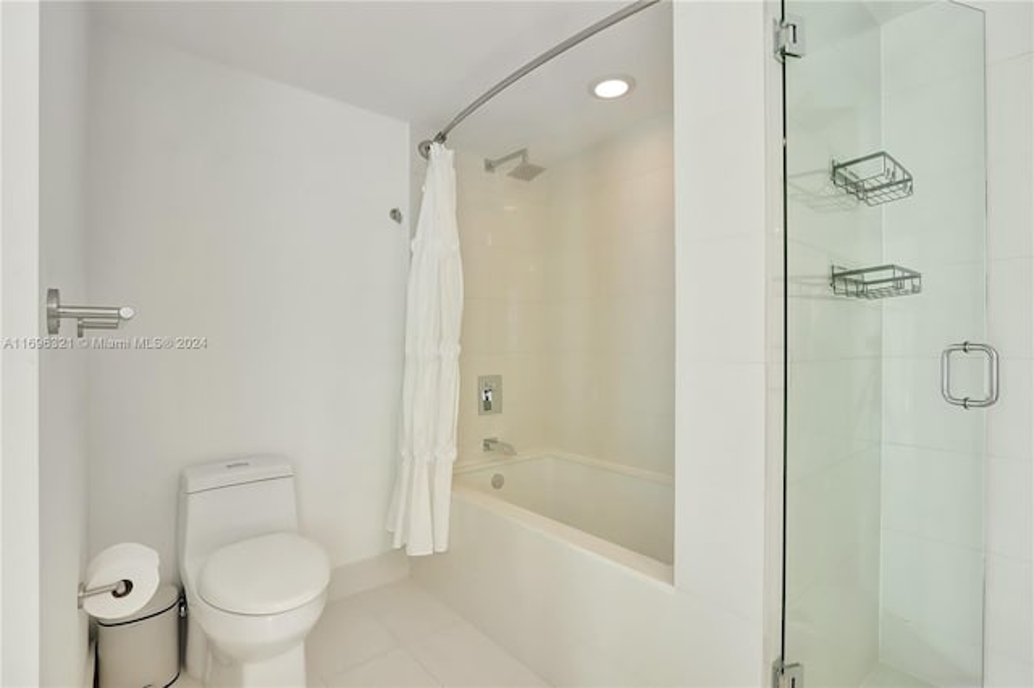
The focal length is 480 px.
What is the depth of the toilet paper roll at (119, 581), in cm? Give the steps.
Edges: (81, 584), (159, 584)
Real size ≈ 17.0 cm
Size in pixels = 159 - 81 = 78 px
Distance from the camera = focal length · real size / size in pixels = 480 · 17.0 / 78 = 104.6 cm
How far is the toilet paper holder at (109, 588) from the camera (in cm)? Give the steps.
Edges: (77, 597), (133, 585)
Real size ≈ 12.3 cm
Size in pixels = √((133 - 77)² + (597 - 585)²) = 57 px
Distance from the camera = focal length · real size / size in pixels = 480 · 12.3 / 57 = 103.6 cm
